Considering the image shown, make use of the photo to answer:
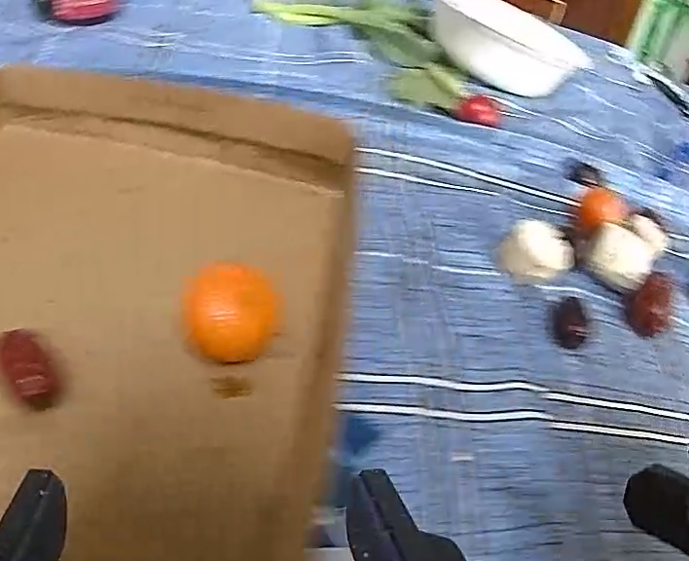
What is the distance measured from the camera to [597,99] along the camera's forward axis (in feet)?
1.751

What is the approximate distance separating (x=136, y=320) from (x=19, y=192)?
103 mm

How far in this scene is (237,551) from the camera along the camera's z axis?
0.169 metres

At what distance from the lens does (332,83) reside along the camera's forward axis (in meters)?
0.379

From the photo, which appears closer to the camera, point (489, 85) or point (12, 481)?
point (12, 481)

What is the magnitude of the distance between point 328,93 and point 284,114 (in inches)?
3.00

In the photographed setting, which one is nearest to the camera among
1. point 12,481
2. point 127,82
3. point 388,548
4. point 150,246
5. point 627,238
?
point 388,548

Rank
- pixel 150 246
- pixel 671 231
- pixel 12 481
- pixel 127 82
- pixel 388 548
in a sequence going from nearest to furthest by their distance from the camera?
1. pixel 388 548
2. pixel 12 481
3. pixel 150 246
4. pixel 127 82
5. pixel 671 231

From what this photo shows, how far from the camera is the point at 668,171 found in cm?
46.3

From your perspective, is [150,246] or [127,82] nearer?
[150,246]

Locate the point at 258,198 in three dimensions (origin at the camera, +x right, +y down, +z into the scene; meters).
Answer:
(-0.042, -0.041, 0.294)

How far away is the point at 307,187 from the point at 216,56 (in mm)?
162

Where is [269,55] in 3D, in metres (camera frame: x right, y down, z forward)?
(-0.050, -0.167, 0.419)

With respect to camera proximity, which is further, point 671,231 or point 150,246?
point 671,231

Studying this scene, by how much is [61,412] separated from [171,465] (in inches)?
1.69

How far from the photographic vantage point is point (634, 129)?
516 millimetres

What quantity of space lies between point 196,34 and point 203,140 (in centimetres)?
17.2

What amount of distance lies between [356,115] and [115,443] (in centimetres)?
25.6

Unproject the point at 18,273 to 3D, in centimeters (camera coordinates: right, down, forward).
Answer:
(-13.4, -0.5, 22.1)

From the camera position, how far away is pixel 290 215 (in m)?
0.290

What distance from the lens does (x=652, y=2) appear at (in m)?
1.026

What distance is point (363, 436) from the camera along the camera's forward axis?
0.705ft

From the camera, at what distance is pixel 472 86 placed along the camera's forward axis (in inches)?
18.26
